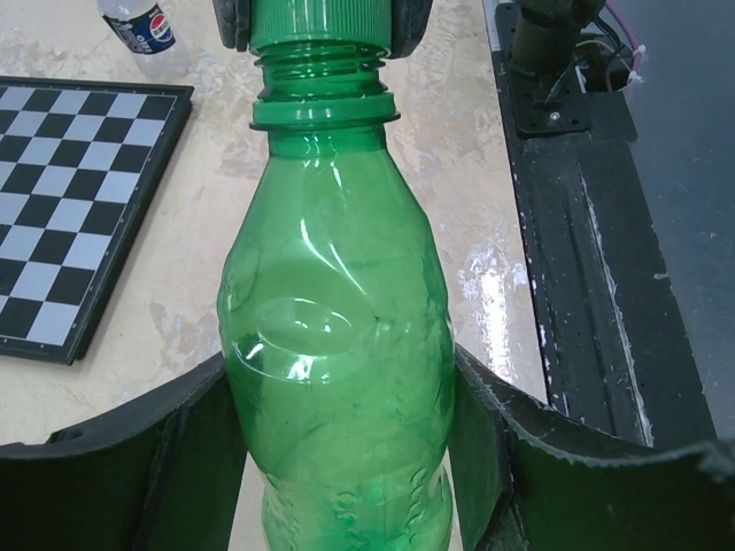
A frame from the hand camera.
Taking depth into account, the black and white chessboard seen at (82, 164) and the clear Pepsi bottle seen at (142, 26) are 15.5 centimetres apart.
